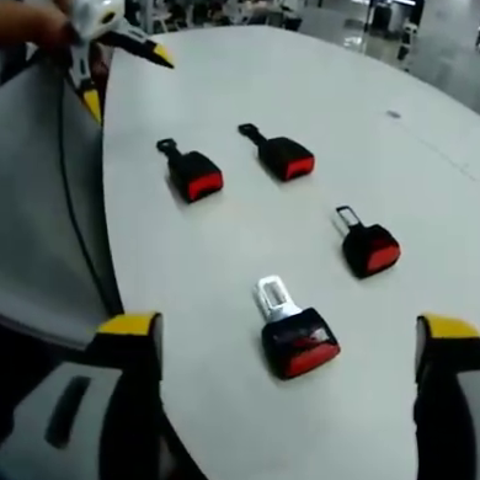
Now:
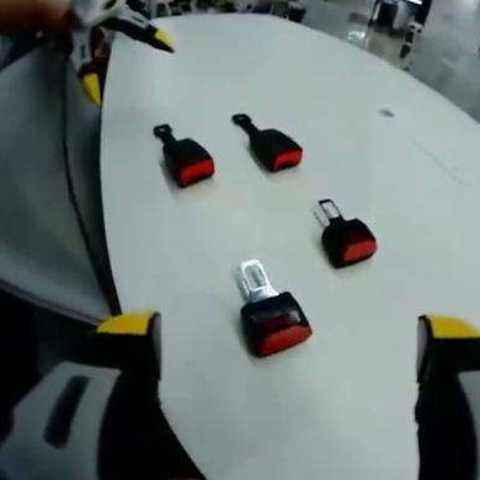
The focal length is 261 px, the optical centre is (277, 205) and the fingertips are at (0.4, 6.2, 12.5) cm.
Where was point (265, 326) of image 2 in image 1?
[289, 347]
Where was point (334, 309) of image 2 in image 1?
[360, 322]
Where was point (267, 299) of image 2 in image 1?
[290, 317]
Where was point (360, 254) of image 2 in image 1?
[383, 261]
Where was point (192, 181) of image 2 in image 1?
[200, 195]
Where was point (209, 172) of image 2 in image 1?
[218, 185]
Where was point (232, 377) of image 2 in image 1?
[255, 401]
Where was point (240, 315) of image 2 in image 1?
[261, 336]
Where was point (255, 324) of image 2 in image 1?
[278, 344]
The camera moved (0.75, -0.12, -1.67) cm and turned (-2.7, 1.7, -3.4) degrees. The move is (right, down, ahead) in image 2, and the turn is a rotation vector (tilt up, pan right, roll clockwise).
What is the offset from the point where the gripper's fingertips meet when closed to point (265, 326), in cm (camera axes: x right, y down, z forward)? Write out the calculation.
Match in image 1: (289, 347)
Lens distortion: too large to triangulate
Depth ≈ 19.0 cm
Right of the camera ≈ -1.0 cm
Down from the camera ≈ 9.6 cm
Offset = (right, down, depth) − fingertips = (-1.0, 9.6, 19.0) − (0.4, 6.2, 12.5) = (-1.4, 3.4, 6.5) cm
Would the fingertips close on that exact spot? no
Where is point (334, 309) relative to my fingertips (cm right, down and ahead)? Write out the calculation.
Match in image 1: (360, 322)
Lens distortion: too large to triangulate
Depth ≈ 23.5 cm
Right of the camera ≈ 5.5 cm
Down from the camera ≈ 10.1 cm
Offset = (right, down, depth) − fingertips = (5.5, 10.1, 23.5) − (0.4, 6.2, 12.5) = (5.1, 3.9, 11.0) cm
Would the fingertips close on that exact spot? no
